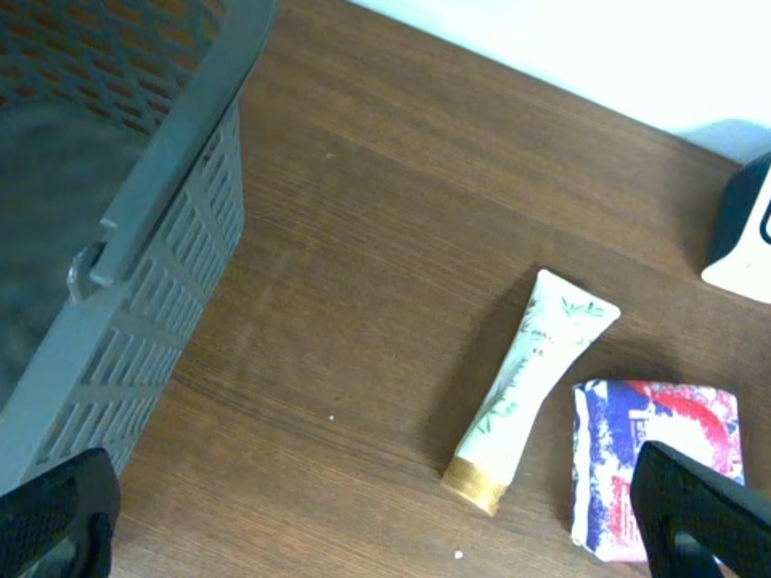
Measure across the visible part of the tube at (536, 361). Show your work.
Actual span ≈ 20.8 cm
Opposite edges: (455, 491), (581, 290)
Apparent span = √((581 - 455)² + (491 - 290)²) = 237 px
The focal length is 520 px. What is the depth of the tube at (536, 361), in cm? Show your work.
Depth = focal length × actual span / apparent span = 520 × 20.8 / 237 = 45.6 cm
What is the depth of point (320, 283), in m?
0.471
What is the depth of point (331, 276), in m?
0.473
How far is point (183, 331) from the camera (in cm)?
40.4
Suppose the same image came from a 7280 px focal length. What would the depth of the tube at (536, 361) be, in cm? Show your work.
Depth = focal length × actual span / apparent span = 7280 × 20.8 / 237 = 638.9 cm
